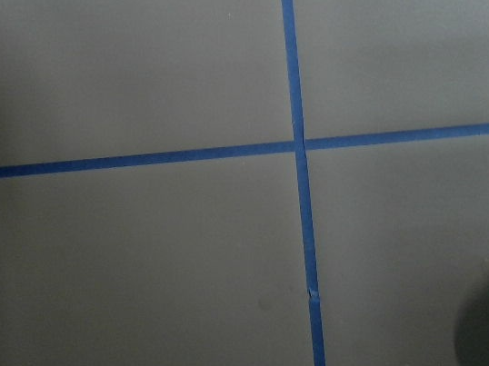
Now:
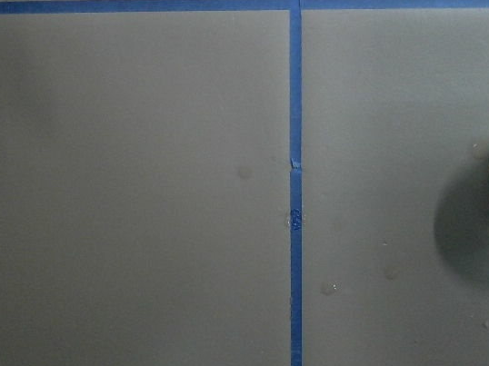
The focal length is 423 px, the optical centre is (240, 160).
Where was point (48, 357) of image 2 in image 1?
out of view
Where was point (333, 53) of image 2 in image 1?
[339, 187]
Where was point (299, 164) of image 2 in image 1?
[316, 293]
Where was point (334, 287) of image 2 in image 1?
out of view
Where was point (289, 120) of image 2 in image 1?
[303, 252]
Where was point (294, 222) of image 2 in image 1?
[317, 349]
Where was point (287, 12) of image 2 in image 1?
[293, 154]
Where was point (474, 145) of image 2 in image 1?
[485, 264]
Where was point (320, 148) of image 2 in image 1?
[335, 277]
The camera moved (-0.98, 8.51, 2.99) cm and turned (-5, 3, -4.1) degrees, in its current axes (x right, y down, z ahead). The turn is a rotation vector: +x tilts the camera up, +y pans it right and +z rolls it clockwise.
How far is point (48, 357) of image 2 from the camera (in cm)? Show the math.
Match in image 1: out of view, so can't triangulate
Depth by eye ≈ 36.6 cm
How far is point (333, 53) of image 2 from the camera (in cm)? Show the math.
Match in image 1: (339, 187)
Lens distortion: small
Without the rotation = (339, 187) rotated by (5, -3, 4.1) degrees = (315, 156)
Shift in y = 156 − 53 = 103 px
Pixels from centre = 156 − 160 = -4 px
Depth = (focal length × move down − pixels from centre × move ahead) / shift = (423 × 8.51 − (-4) × 2.99) / 103 = (3599.73 − (-11.96)) / 103 = 3611.69 / 103 = 35.1 cm
